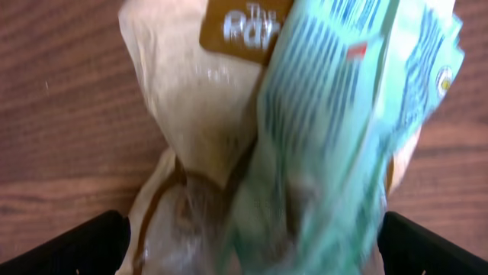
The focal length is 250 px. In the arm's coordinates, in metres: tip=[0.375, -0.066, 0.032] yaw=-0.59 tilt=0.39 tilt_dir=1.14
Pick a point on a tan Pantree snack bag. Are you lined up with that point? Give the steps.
Tan Pantree snack bag: at (199, 83)
Going straight down, the gripper lands at: (247, 196)
Offset right in the picture: about -0.017 m
Offset up in the picture: about 0.054 m
Picture right, in the arm's axes = (cos(yaw), sin(yaw)) = (cos(-0.59), sin(-0.59)) = (0.831, -0.556)
Picture up, in the arm's axes = (-sin(yaw), cos(yaw)) = (0.556, 0.831)
Move = offset right * picture right + offset up * picture up = -0.017 * (0.831, -0.556) + 0.054 * (0.556, 0.831) = (0.016, 0.054) m
Goal = tip + move = (0.375, -0.066) + (0.016, 0.054) = (0.391, -0.012) m
Length of the move = sqrt(0.016^2 + 0.054^2) = 0.056 m
Lined up (within 0.02 m)? 0.056 >= 0.02, so no
